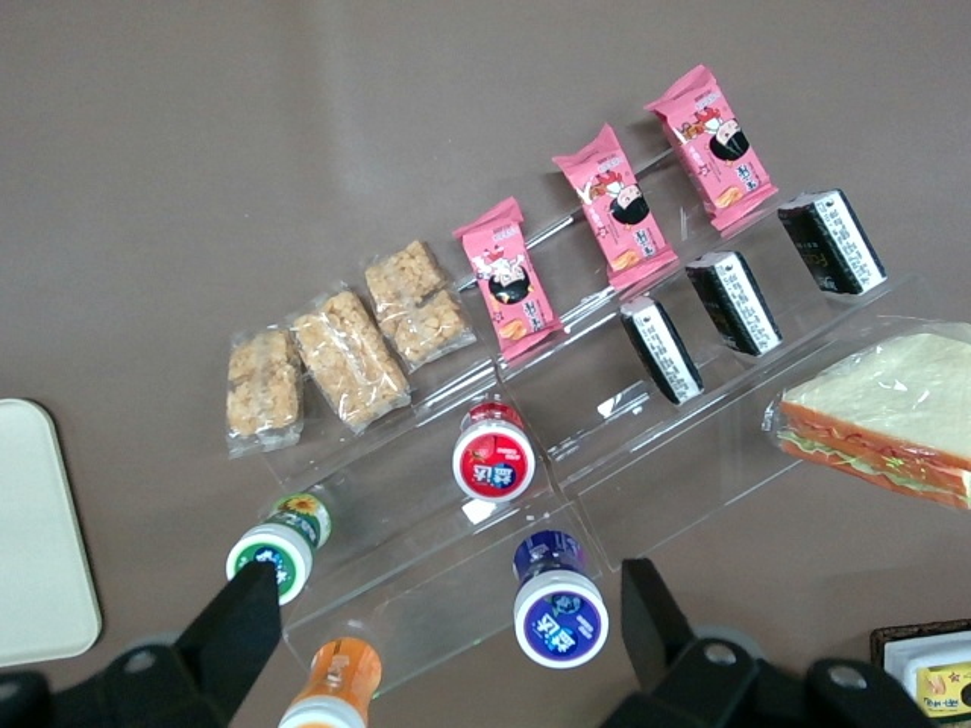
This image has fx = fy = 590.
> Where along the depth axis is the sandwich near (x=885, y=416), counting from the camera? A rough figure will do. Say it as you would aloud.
thirteen inches
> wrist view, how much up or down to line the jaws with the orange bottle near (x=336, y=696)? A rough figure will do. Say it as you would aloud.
seven inches down
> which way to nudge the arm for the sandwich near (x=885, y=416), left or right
right
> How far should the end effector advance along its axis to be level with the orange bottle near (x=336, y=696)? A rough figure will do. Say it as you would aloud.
seven inches
